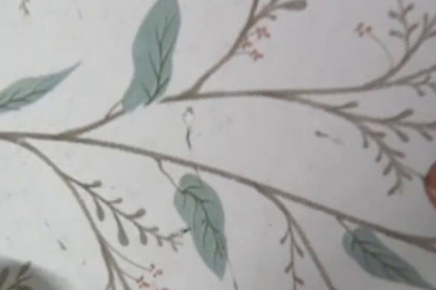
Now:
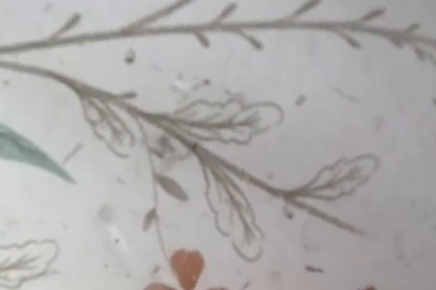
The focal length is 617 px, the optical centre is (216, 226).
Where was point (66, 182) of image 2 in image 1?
out of view
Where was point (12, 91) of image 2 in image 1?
out of view
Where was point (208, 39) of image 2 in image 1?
out of view
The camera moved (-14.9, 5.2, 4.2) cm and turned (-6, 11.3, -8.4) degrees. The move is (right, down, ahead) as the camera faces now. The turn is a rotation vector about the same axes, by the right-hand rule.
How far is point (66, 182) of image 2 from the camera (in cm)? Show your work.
Match in image 1: out of view, so can't triangulate
Depth ≈ 10.5 cm
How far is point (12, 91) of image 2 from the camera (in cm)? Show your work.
Match in image 1: out of view, so can't triangulate
Depth ≈ 10.4 cm
